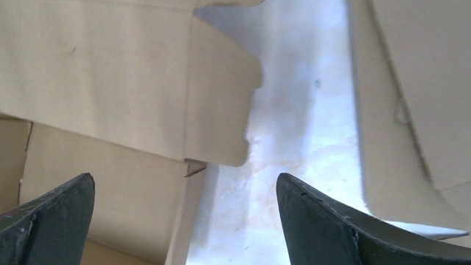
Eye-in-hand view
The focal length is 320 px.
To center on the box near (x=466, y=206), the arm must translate right.
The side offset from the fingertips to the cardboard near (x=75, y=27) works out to 6.9 cm to the left.
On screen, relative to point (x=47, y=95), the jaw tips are lower.
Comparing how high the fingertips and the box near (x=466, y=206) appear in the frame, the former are higher.
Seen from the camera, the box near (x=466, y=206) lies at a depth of 19.0 cm.
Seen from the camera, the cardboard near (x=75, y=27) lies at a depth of 19.6 cm.
